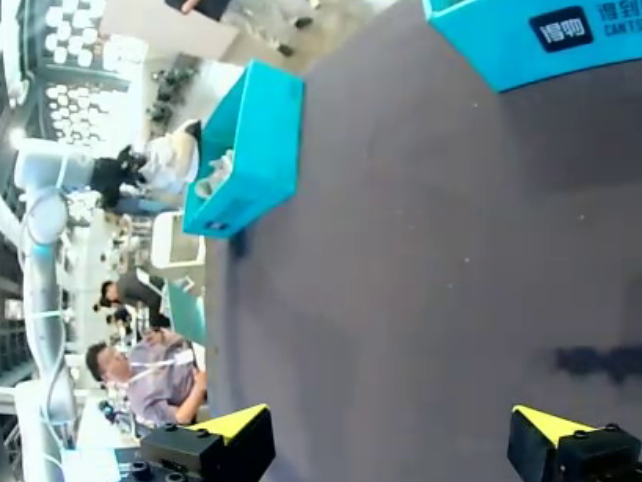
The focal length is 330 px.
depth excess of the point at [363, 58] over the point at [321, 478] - 0.080 m
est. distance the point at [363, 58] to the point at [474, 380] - 0.566 m
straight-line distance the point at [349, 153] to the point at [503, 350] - 0.381 m
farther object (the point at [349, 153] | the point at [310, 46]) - the point at [310, 46]
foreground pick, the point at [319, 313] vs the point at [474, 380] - the point at [474, 380]
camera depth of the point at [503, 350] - 0.278 m
